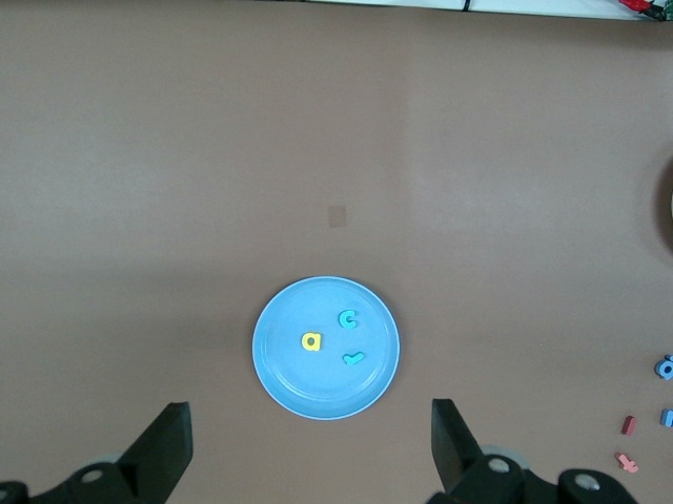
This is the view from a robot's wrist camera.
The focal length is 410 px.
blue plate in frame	yes
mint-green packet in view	no
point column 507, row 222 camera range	22 inches
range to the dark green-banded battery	can't see any dark green-banded battery
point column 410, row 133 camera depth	22 inches
